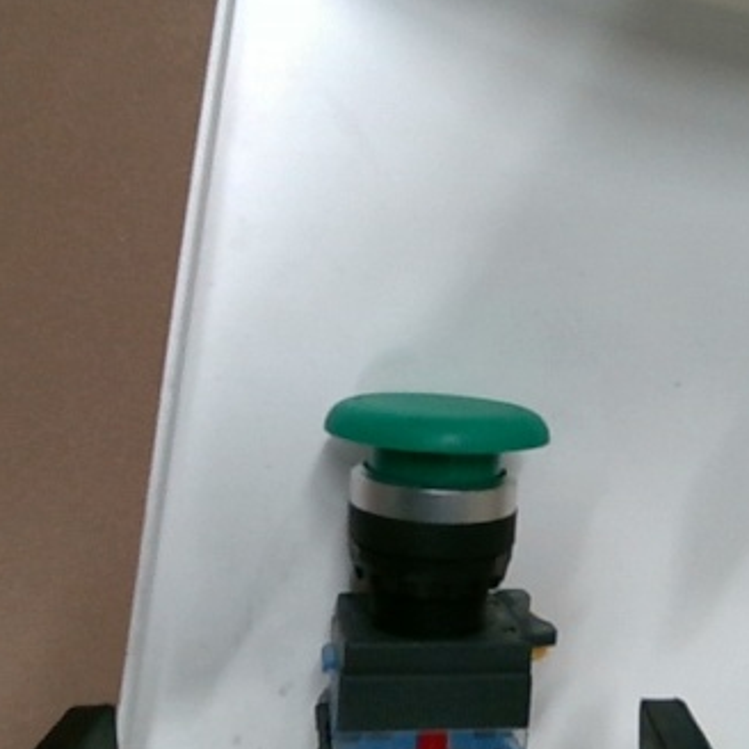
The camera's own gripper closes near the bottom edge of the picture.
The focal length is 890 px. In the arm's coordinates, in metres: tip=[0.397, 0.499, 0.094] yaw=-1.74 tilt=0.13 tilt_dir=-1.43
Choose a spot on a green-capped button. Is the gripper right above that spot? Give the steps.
Green-capped button: pixel (432, 613)
Where the gripper would land: (378, 717)
Gap right in the picture ≈ 0.008 m
Gap up in the picture ≈ 0.025 m
Picture right, in the arm's axes = (cos(yaw), sin(yaw)) = (cos(-1.74), sin(-1.74)) = (-0.168, -0.986)
Picture up, in the arm's axes = (-sin(yaw), cos(yaw)) = (0.986, -0.168)
Move = gap right × picture right + gap up × picture up = 0.008 × (-0.168, -0.986) + 0.025 × (0.986, -0.168) = (0.023, -0.012) m
Goal = tip + move = (0.397, 0.499) + (0.023, -0.012) = (0.420, 0.487) m
Length of the move = √(0.023² + (-0.012)²) = 0.026 m
Lined up (within 0.02 m)? 0.026 ≥ 0.02, so no
